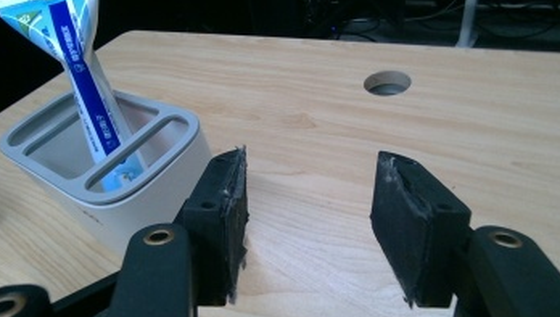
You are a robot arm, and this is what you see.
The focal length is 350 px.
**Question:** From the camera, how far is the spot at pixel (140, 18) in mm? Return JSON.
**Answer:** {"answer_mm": 1327}

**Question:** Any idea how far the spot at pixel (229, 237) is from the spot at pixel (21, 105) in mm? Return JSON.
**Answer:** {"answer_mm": 610}

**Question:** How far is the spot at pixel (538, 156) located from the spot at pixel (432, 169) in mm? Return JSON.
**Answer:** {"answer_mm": 80}

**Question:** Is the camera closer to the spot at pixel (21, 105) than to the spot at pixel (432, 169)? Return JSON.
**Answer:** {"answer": false}

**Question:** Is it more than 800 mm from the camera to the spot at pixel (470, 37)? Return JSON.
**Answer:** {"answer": true}

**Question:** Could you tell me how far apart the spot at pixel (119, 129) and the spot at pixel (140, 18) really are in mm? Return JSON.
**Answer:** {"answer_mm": 1289}

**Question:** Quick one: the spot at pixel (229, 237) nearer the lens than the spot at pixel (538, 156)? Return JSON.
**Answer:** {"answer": true}

